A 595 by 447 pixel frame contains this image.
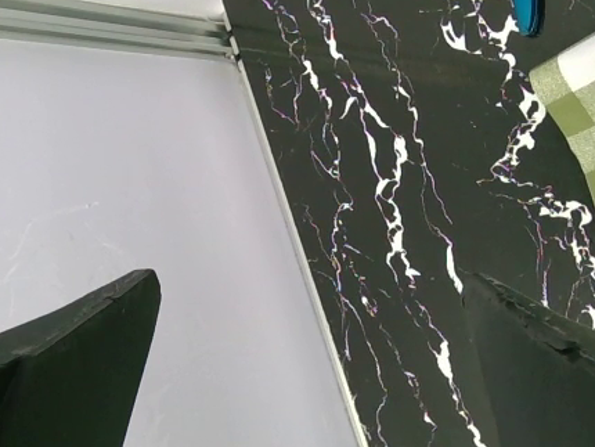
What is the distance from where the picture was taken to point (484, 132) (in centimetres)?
35.6

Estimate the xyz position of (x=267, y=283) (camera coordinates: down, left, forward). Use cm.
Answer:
(6.0, 3.0, 54.7)

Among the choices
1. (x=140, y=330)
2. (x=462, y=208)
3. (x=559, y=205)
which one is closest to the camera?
(x=140, y=330)

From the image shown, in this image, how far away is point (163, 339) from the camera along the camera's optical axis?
0.466 metres

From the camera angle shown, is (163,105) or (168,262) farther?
(163,105)

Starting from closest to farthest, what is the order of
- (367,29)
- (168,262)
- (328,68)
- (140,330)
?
1. (140,330)
2. (367,29)
3. (328,68)
4. (168,262)

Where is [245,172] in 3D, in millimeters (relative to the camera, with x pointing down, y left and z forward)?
(-54, 54, 572)

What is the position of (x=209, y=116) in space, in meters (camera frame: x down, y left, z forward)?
(-0.113, 0.093, 0.574)

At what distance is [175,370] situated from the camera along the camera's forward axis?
0.463 metres

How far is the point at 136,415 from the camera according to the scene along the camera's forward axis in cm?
43.2

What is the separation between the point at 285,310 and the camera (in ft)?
1.785

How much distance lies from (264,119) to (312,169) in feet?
0.263

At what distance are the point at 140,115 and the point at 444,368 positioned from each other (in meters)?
0.359

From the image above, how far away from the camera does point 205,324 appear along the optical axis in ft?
1.619

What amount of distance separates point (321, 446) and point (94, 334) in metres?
0.459

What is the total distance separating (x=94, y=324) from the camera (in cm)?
10.7

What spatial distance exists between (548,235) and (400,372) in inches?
6.69

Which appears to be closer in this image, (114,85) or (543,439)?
(543,439)

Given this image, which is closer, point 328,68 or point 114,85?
point 328,68

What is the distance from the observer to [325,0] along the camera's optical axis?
0.449 m

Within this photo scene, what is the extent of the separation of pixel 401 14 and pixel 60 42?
1.023 feet

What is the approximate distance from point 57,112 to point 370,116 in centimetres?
27.1

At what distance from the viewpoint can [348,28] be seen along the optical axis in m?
0.434
